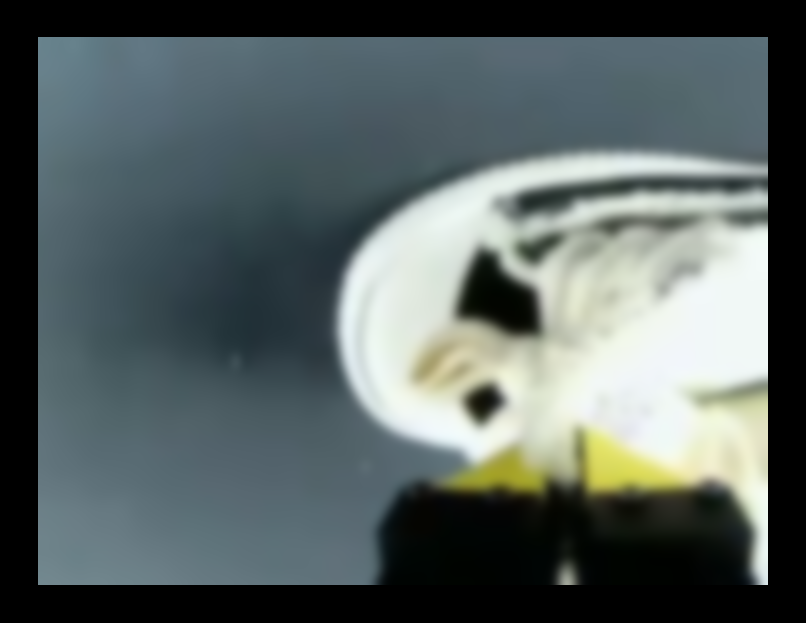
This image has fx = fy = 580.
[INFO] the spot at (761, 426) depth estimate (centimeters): 14.1
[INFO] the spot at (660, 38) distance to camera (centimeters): 18.0
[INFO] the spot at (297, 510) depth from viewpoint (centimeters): 25.4
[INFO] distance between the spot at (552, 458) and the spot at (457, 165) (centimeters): 13.5
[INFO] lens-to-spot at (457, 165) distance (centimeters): 20.8
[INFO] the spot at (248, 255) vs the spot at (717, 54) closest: spot at (717, 54)
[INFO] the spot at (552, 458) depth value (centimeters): 10.0
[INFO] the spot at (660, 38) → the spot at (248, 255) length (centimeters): 18.6
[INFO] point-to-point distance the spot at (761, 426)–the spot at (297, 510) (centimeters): 19.8
